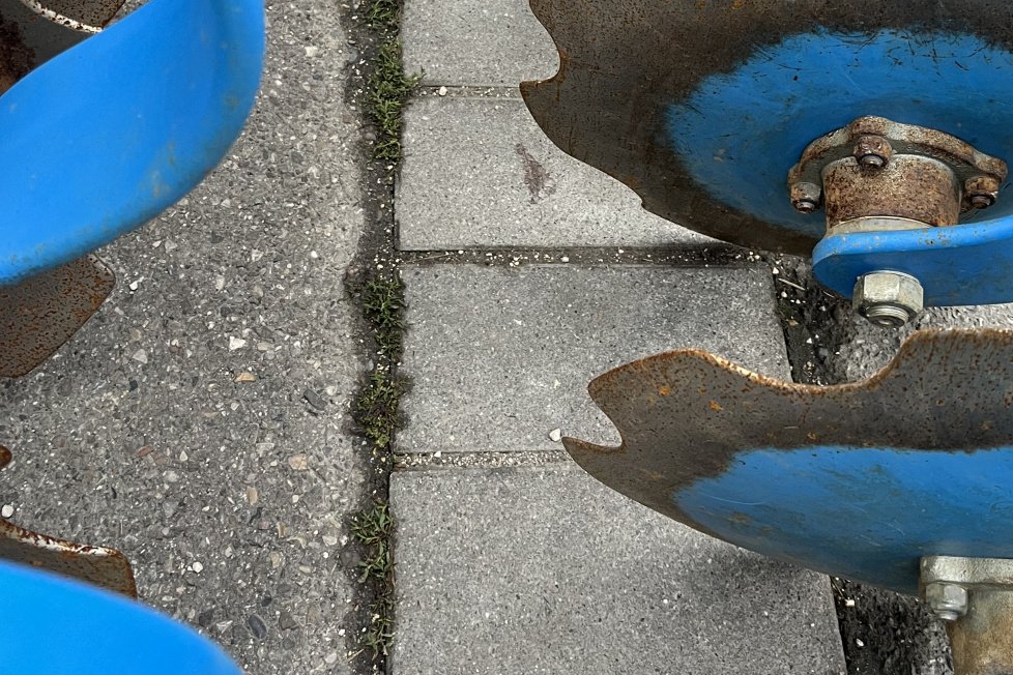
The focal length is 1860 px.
depth gap pixel (470,560) vs pixel (52,144):
0.34 meters
depth reading for the concrete paving stone seen at (585,594):
1.34 meters
range to pixel (981,159):
1.28 meters
pixel (214,582) camera range:
1.32 meters
estimated 3D distance, the concrete paving stone seen at (585,594) to pixel (52,144):
0.55 meters
spatial distance pixel (214,582) to pixel (981,159):
0.61 meters
